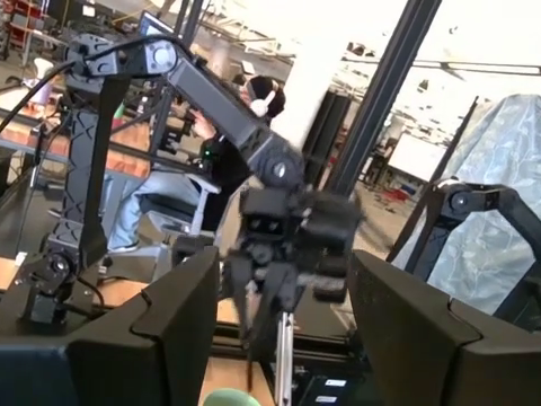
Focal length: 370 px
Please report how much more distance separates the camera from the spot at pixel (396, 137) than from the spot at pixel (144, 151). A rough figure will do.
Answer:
2.7 meters behind.
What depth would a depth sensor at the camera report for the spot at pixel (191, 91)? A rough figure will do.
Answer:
Estimated at 0.4 meters.
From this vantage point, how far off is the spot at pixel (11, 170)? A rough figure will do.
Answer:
Roughly 2.3 meters.
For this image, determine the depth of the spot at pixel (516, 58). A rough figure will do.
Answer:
Maybe 3.6 meters.
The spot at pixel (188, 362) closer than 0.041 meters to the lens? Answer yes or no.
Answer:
no
